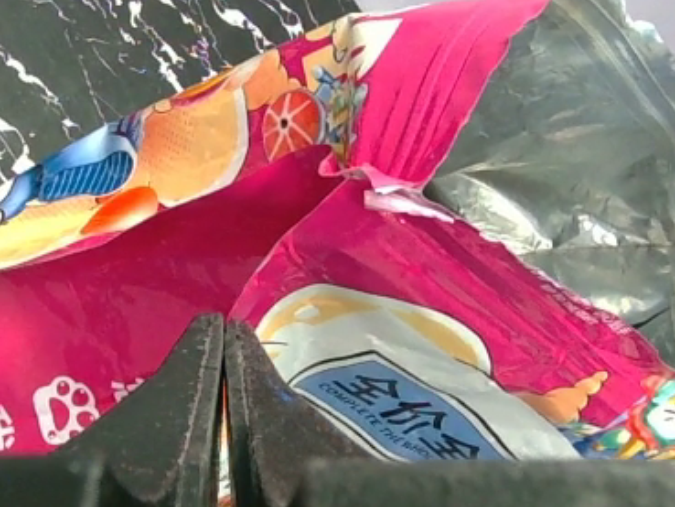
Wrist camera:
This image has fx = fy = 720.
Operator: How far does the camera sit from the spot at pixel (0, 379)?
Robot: 20.2 cm
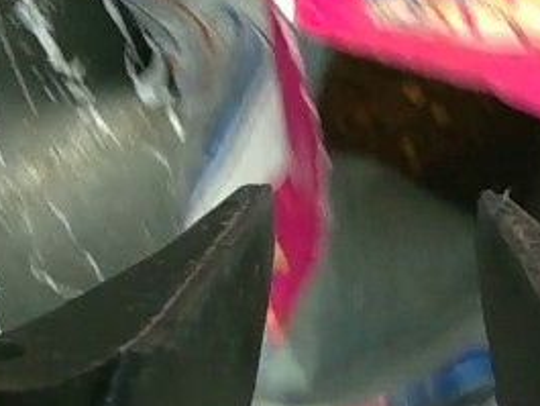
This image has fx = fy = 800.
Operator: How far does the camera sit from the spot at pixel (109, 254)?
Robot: 45.1 cm
